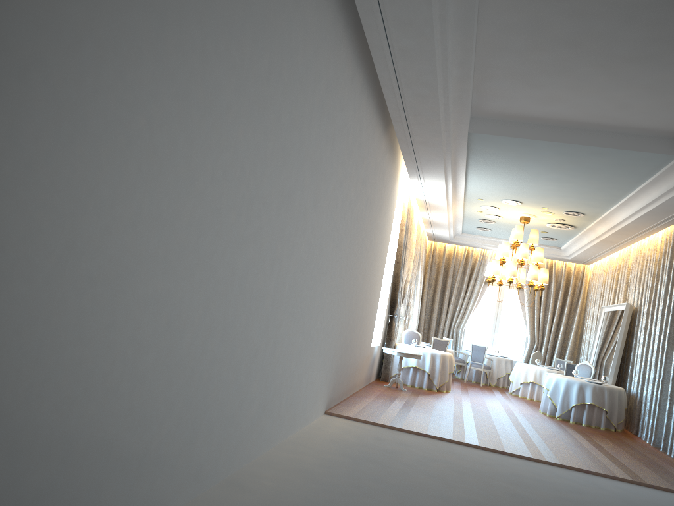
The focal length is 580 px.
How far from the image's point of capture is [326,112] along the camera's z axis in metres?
5.59

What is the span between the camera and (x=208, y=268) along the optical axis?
358cm

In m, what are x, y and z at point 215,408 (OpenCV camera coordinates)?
(-0.84, 1.08, 4.05)

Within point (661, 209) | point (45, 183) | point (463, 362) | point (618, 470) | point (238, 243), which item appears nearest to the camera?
point (45, 183)

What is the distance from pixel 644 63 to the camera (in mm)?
6281

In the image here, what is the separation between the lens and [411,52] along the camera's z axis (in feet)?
19.4

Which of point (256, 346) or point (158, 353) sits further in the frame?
point (256, 346)

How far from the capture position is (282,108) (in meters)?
4.41

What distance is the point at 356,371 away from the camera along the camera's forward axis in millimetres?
9962

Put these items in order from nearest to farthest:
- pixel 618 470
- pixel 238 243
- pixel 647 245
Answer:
pixel 238 243
pixel 618 470
pixel 647 245

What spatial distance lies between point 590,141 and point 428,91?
303cm

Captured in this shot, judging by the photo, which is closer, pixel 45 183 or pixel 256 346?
pixel 45 183

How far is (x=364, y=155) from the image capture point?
773cm

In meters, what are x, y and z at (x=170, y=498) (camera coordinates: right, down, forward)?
(-1.02, 1.50, 3.58)

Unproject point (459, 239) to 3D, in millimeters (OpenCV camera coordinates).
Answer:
(3780, -418, 18073)

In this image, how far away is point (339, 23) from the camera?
5540 mm

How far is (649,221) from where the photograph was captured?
11.1 m

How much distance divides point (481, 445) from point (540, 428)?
2964 millimetres

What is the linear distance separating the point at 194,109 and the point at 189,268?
889 mm

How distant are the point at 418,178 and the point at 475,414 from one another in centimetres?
440

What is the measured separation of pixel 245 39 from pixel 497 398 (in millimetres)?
11722

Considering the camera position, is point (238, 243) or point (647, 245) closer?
point (238, 243)

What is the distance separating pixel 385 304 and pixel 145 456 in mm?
9723
